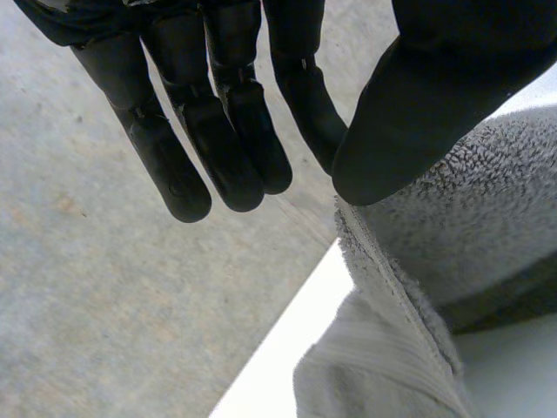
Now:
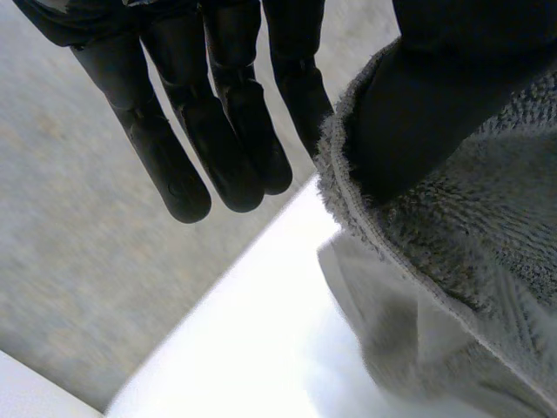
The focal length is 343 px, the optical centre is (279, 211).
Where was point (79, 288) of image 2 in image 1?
[101, 379]
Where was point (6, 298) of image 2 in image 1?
[19, 400]
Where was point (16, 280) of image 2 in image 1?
[31, 377]
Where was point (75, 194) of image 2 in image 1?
[96, 274]
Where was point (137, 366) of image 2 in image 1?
out of view
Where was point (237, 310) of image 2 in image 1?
[285, 395]
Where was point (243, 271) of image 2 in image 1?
[281, 344]
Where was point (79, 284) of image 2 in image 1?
[101, 374]
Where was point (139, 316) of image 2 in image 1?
[167, 406]
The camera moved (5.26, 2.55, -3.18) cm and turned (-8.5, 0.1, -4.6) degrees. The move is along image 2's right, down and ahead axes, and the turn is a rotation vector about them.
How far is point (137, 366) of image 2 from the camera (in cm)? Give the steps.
Same point in image 1: out of view, so can't triangulate
Depth by eye ≈ 63.9 cm
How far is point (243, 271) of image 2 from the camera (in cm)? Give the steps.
Same point in image 1: (281, 344)
Lens distortion: small
Without the rotation = (281, 344) rotated by (8.5, -0.1, 4.6) degrees = (272, 288)
Parallax in x = 272 - 243 = 29 px
Pixels from centre = 272 - 279 = -7 px
Depth = (focal length * move right - pixels from centre * move ahead) / parallax = (343 * 5.26 - (-7) * (-3.18)) / 29 = (1804.18 - 22.26) / 29 = 1781.92 / 29 = 61.4 cm
